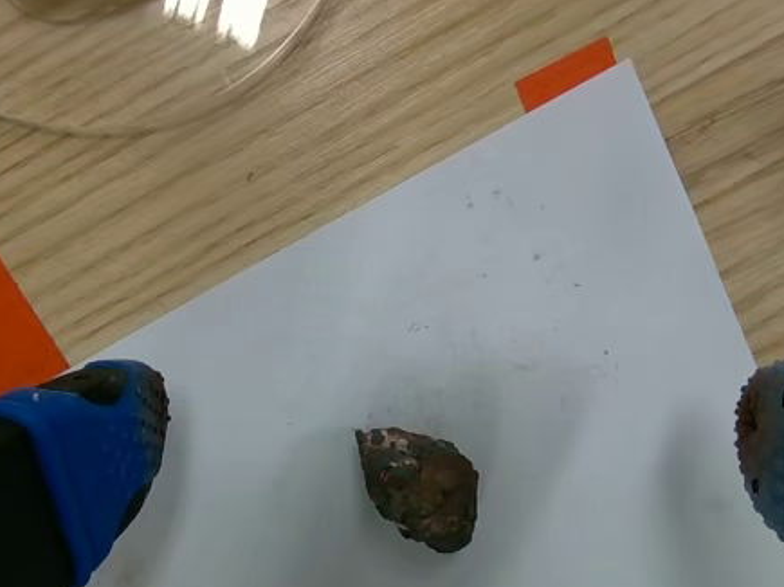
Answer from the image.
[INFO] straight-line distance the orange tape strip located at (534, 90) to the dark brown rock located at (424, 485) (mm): 76
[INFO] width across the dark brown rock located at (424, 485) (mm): 19
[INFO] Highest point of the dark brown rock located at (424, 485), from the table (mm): 21
